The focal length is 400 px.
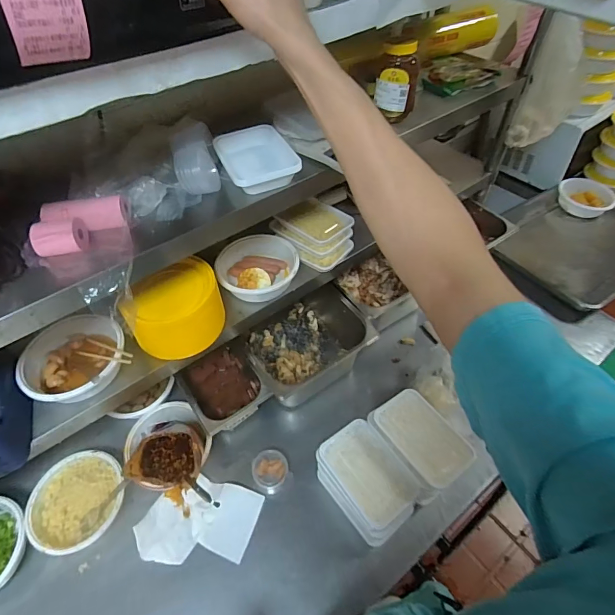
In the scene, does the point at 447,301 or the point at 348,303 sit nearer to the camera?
the point at 447,301

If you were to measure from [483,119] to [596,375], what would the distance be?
1.555 metres

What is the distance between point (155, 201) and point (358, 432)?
0.550m

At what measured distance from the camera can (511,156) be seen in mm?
1513

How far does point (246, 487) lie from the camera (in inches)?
33.28

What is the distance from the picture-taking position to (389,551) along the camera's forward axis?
2.491ft

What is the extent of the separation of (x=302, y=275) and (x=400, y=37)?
1.820 ft

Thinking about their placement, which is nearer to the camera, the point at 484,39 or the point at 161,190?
the point at 161,190

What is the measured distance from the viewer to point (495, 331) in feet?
0.964

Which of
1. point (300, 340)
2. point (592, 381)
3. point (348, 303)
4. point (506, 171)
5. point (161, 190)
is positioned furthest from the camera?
point (506, 171)

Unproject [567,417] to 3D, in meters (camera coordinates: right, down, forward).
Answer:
(0.152, 0.063, 0.246)

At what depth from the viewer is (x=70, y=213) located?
21.89 inches

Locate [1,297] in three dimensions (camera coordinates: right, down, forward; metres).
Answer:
(-0.404, -0.015, 0.513)

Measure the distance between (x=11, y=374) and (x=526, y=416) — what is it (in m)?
0.738

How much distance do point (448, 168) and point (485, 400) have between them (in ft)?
3.363

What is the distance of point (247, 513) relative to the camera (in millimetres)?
800

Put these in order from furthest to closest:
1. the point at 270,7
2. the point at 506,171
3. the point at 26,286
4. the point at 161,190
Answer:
1. the point at 506,171
2. the point at 161,190
3. the point at 26,286
4. the point at 270,7

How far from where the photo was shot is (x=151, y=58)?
39.9cm

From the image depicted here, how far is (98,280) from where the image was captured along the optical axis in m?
0.526

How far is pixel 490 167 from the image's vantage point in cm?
110.5

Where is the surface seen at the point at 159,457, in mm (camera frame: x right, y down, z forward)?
(-293, 294, 805)

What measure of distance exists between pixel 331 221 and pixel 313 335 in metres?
0.328

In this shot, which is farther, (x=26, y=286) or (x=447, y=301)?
(x=26, y=286)
